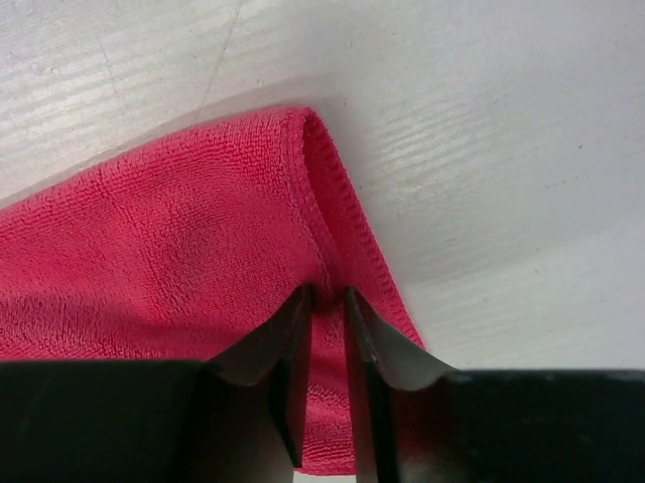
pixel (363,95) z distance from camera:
12.0 cm.
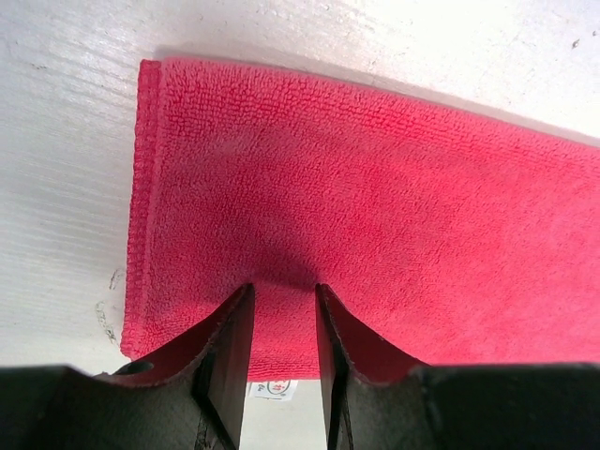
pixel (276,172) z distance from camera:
12.2 cm.
